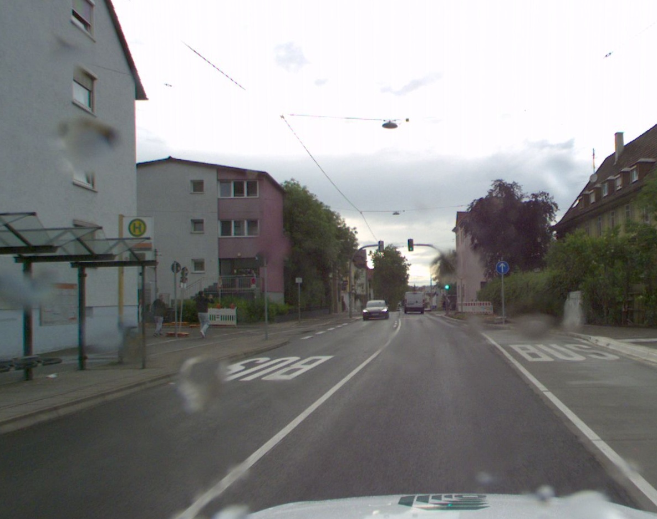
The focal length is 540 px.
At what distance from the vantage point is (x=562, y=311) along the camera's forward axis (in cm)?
2339

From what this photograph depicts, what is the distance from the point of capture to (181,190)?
130ft

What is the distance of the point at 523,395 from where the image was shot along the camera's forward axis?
757 cm

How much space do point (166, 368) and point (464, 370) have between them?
20.2ft

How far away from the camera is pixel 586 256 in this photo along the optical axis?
2127 cm

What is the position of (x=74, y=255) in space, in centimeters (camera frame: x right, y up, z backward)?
(-447, 4, -1100)

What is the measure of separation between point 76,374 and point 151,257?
125 inches

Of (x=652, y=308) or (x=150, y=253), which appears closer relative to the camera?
(x=150, y=253)

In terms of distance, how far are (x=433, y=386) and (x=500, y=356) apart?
14.7 ft

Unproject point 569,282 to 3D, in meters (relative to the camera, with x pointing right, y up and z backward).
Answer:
(10.87, -0.99, -22.50)

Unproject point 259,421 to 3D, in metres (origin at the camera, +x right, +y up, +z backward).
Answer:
(-0.79, -2.00, -6.89)

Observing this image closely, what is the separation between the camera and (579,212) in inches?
1621

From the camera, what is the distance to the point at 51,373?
1221 cm

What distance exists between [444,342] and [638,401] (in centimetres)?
1009

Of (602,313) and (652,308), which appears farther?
(602,313)

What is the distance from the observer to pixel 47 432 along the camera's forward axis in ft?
23.1

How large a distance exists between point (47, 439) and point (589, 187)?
4748cm

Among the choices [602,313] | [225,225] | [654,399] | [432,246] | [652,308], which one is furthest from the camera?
[432,246]

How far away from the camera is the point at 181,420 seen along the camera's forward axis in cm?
716

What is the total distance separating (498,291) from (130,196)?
25437mm

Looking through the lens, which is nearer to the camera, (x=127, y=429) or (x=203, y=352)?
(x=127, y=429)

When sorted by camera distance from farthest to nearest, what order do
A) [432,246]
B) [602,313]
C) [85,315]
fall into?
[432,246]
[602,313]
[85,315]

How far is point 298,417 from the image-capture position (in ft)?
22.6
